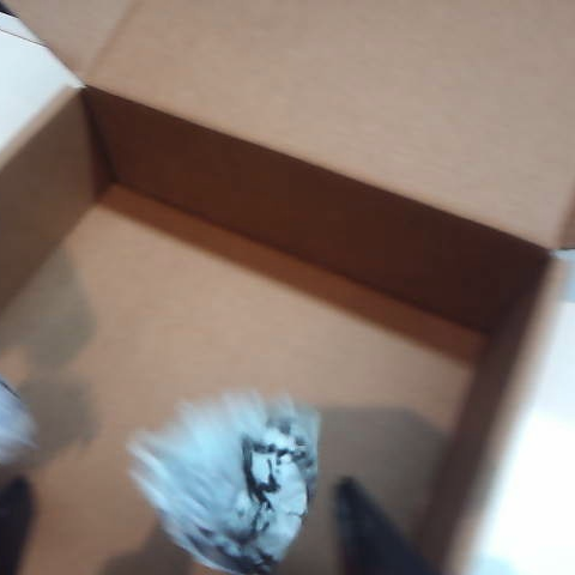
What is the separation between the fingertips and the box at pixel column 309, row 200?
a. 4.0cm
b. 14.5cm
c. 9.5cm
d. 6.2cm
b.
